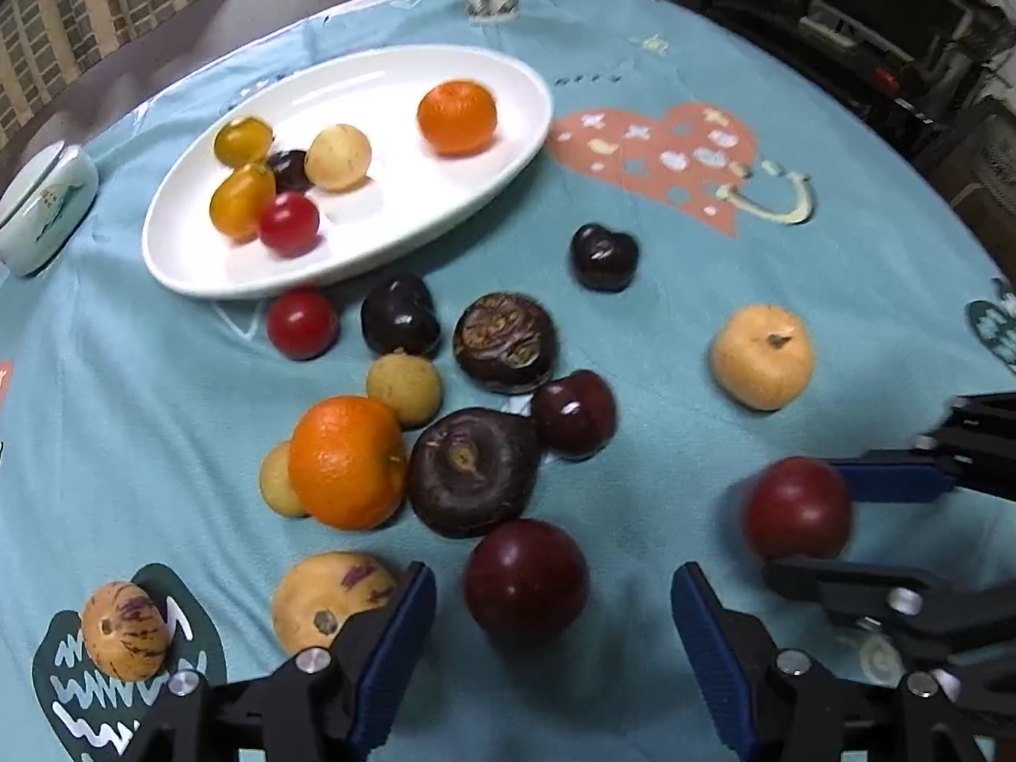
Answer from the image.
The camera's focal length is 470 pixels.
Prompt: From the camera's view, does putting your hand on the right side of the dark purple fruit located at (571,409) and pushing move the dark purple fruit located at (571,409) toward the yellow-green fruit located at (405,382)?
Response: yes

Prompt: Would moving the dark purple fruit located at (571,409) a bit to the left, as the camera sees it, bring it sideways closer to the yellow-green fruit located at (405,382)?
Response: yes

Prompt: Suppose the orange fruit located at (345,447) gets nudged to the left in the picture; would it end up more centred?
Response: no

